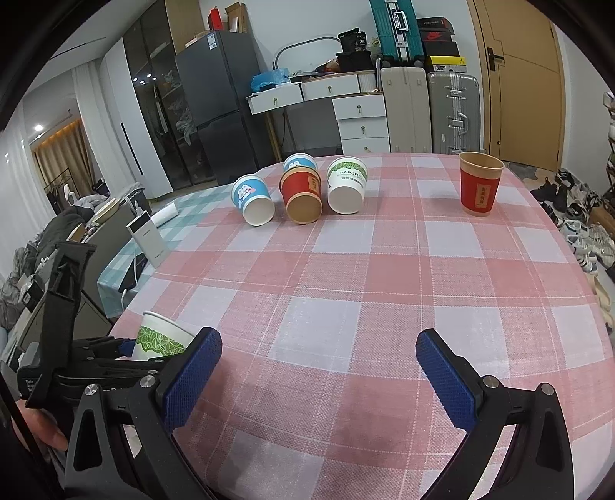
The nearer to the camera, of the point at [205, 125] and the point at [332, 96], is the point at [332, 96].
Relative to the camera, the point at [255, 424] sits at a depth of 16.0 centimetres.
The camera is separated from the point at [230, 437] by 15.1 centimetres.
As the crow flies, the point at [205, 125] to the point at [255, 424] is 221.0 centimetres.
